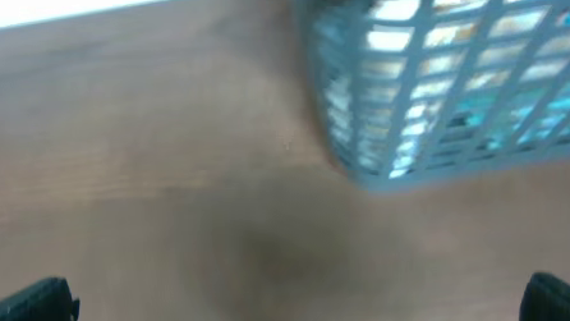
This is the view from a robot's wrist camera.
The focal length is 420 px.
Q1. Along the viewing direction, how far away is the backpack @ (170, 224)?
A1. No backpack in this image.

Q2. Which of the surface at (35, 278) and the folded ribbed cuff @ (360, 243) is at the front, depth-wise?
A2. Can't see any folded ribbed cuff.

Q3. Judge whether the surface at (378, 55) lies more than 10 cm away from the camera.
A3. Yes.

Q4. How far does the container @ (470, 117) lie from the point of view of this shot?
A4. Approximately 30.9 cm.

